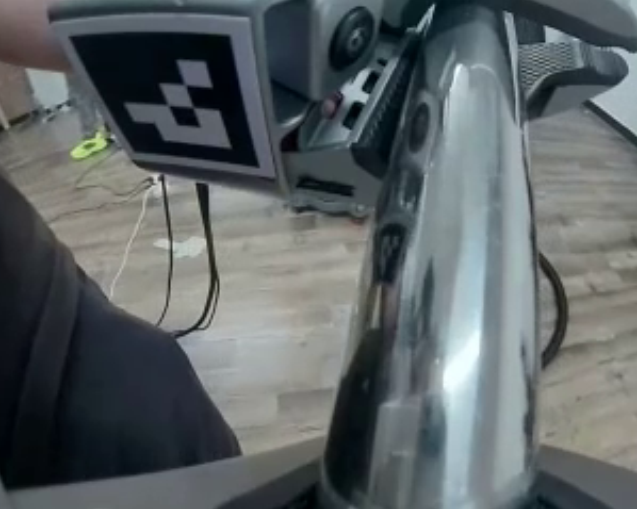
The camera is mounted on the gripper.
<question>camera to pixel column 578, row 297 distance pls
(Unit: cm) Reply in plain English.</question>
<answer>The range from the camera to pixel column 578, row 297 is 95cm.</answer>
<question>Tell me if pixel column 569, row 211 is nearer to the camera than 90cm. (yes/no)</question>
<answer>No.</answer>
<question>Tell me how far it is between pixel column 597, row 196 and pixel column 569, row 211. (Unit: cm) Reply in plain English.</question>
<answer>From pixel column 597, row 196 to pixel column 569, row 211 it is 31cm.</answer>
<question>How far does the camera sit from pixel column 597, row 196, in cm? Reply in plain English.</question>
<answer>The range from the camera to pixel column 597, row 196 is 134cm.</answer>
<question>Relative to the camera, is pixel column 148, row 194 farther off than pixel column 248, row 275? (yes/no)</question>
<answer>Yes.</answer>
<question>Between pixel column 586, row 314 and pixel column 131, row 199, which is at greater depth? Reply in plain English.</question>
<answer>Ranking pixel column 586, row 314 and pixel column 131, row 199 by depth, the farther comes out as pixel column 131, row 199.</answer>
